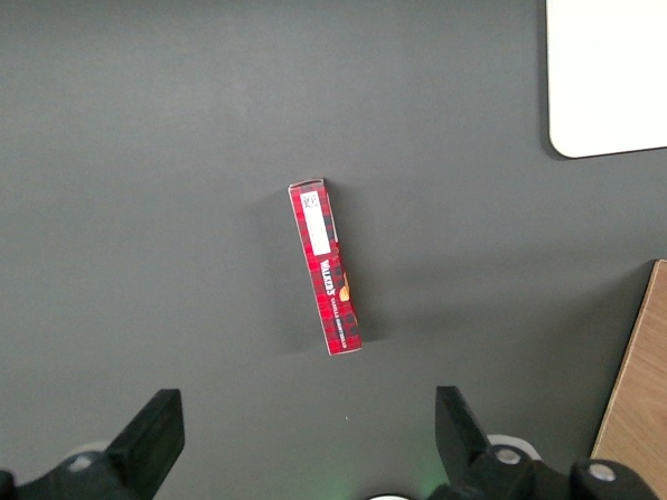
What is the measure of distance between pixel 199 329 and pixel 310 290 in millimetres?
175

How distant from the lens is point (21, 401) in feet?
2.20

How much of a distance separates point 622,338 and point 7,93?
0.93 meters

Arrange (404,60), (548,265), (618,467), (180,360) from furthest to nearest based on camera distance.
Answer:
(180,360) → (548,265) → (404,60) → (618,467)

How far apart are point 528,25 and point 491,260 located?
1.010ft

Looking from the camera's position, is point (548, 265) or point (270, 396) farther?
point (270, 396)

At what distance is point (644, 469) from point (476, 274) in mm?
330

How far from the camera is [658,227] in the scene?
597mm

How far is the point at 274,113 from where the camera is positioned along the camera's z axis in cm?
57.5

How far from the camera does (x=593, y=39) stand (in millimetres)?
546

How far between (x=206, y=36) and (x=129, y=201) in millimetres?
245

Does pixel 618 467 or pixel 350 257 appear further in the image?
pixel 350 257

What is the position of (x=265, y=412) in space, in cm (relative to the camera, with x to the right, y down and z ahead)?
(-10.4, 25.0, 66.8)

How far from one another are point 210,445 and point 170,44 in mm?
588

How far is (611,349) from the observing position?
2.086 feet

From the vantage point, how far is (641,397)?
1.923 feet

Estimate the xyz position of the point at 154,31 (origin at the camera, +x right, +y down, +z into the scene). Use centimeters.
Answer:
(-22.9, -28.1, 55.7)

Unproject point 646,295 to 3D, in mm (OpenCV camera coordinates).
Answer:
(447, 66, 612)

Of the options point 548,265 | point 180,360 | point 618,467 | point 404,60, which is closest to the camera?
point 618,467

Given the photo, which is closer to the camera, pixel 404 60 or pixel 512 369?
pixel 404 60

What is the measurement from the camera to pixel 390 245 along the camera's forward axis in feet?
2.00

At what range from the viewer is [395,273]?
617mm

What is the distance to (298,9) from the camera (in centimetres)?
54.8
